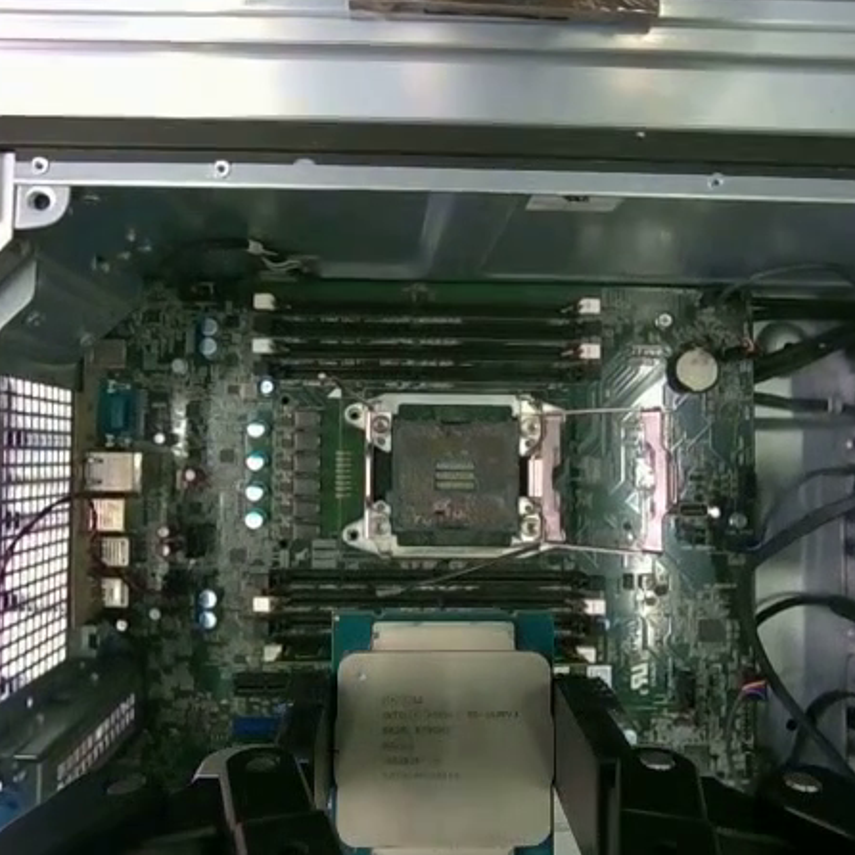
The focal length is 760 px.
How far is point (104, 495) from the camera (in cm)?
32.6
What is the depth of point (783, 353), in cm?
37.0
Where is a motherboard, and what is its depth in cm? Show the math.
Location: (313, 451)
Endpoints: (88, 530), (749, 525)
Size in the image = √((749 − 88)² + (530 − 525)²) = 661 px
Actual size ≈ 30.0 cm
Distance = focal length × actual size ÷ size in the image = 760 × 30.0 ÷ 661 = 34.5 cm
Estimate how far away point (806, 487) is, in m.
0.373
